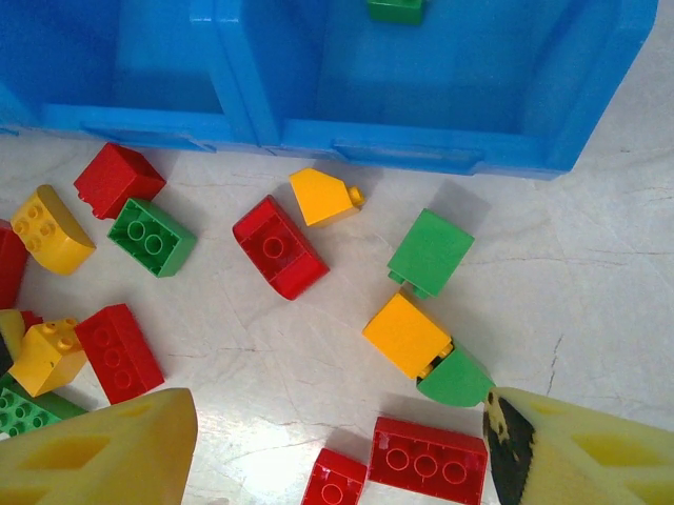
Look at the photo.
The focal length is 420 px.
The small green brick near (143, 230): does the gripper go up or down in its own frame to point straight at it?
down
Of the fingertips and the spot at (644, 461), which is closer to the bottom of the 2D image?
the spot at (644, 461)
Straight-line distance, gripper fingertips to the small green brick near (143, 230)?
22.4 centimetres
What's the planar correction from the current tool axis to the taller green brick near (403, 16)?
right by 4.0 centimetres, up by 9.2 centimetres
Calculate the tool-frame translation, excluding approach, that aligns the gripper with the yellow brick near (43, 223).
left by 20.7 centimetres, down by 3.6 centimetres
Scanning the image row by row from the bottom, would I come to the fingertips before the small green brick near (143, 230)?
yes
